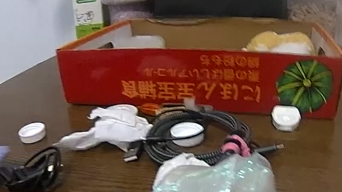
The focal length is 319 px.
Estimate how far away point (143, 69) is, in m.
0.332
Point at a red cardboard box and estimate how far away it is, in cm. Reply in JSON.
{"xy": [201, 85], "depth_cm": 33.1}
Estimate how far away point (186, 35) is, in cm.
53.4
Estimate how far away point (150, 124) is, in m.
0.297
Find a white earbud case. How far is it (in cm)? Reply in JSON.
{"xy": [285, 118], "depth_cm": 30.9}
